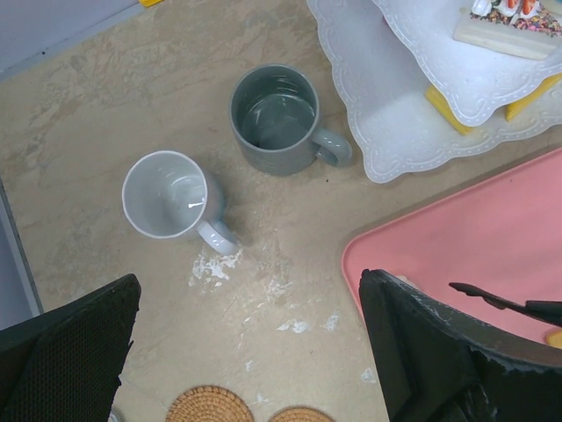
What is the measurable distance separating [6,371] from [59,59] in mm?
534

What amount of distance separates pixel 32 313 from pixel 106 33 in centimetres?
37.7

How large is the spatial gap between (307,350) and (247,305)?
85 mm

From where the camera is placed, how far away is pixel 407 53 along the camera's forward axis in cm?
44.1

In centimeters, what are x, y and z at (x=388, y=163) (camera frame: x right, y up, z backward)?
(11.9, 5.2, -42.2)

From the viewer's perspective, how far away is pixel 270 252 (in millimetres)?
437

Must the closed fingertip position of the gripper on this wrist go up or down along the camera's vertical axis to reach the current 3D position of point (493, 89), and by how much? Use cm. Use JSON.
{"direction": "up", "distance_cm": 12.0}

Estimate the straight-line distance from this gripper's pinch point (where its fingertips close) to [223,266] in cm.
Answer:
30.1

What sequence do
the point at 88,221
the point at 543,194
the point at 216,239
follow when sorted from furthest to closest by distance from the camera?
the point at 88,221, the point at 543,194, the point at 216,239

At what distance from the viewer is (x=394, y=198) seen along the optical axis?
43.0cm

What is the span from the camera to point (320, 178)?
440 mm

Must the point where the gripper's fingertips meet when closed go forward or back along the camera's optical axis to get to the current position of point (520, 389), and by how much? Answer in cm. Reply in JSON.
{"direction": "back", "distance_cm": 8.9}

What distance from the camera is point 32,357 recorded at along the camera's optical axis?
0.260 feet

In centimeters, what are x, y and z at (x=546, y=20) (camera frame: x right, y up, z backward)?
(18.9, 13.5, -27.0)

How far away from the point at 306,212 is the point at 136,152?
0.731 feet

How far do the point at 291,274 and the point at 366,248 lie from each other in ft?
0.296

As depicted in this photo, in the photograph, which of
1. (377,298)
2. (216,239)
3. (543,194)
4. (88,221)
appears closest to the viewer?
(377,298)

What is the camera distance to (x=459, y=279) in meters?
0.412

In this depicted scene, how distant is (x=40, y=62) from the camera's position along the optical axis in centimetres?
49.2

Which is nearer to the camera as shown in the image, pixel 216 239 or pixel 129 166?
pixel 216 239

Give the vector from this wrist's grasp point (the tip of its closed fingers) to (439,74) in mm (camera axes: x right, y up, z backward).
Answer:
(133, 132, -146)

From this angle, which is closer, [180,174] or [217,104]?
[180,174]

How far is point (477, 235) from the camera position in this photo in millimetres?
415

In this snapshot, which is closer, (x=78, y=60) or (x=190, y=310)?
(x=190, y=310)

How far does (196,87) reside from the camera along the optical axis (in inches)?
18.35

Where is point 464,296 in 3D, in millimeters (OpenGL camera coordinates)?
(199, -93, -410)

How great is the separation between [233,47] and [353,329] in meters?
0.365
